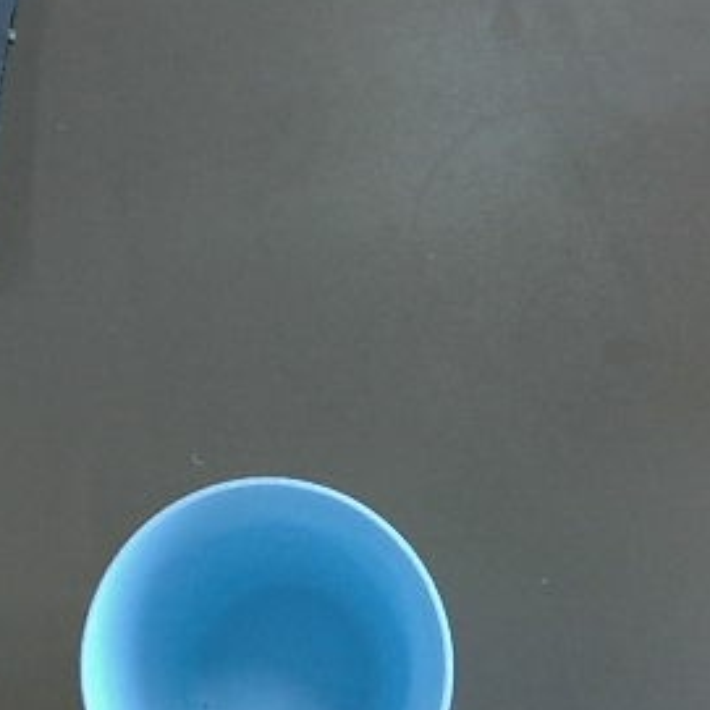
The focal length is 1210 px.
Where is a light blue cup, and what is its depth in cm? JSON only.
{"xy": [265, 632], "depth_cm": 33.0}
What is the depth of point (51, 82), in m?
0.39
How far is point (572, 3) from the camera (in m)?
0.38
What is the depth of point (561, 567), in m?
0.33
